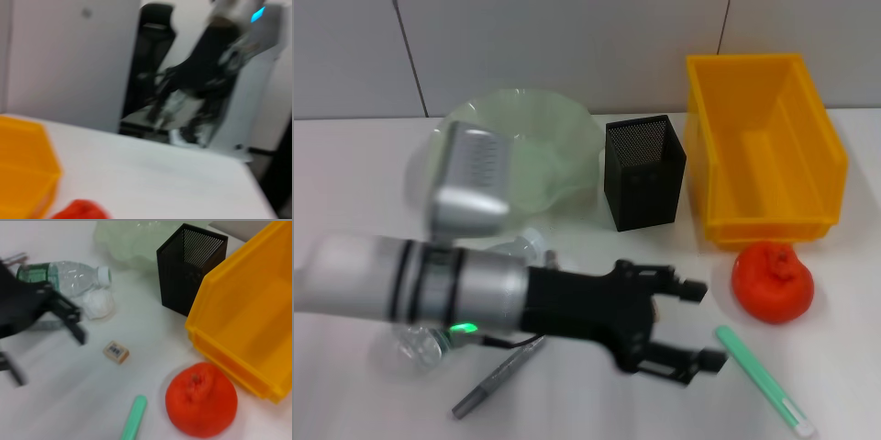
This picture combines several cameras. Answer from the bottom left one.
### Find the true width of the tiny beige eraser at column 116, row 351.
37 mm

### What is the distance between the camera and the green label at column 38, row 273?
455 mm

### Let me know the depth of the small white crumpled paper ball at column 99, row 304.
430 mm

